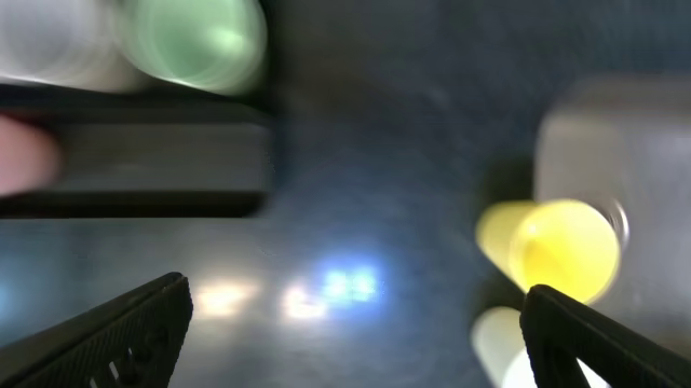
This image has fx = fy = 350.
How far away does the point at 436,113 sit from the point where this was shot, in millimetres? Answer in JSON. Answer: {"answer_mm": 306}
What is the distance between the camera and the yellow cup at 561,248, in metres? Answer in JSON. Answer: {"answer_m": 0.259}
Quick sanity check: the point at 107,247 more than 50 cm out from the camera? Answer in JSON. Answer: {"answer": false}
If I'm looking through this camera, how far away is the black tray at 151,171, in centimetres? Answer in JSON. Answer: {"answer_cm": 28.9}
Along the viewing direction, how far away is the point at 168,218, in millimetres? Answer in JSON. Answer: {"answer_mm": 293}
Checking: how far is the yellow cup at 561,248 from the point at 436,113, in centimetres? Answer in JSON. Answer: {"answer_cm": 14.5}
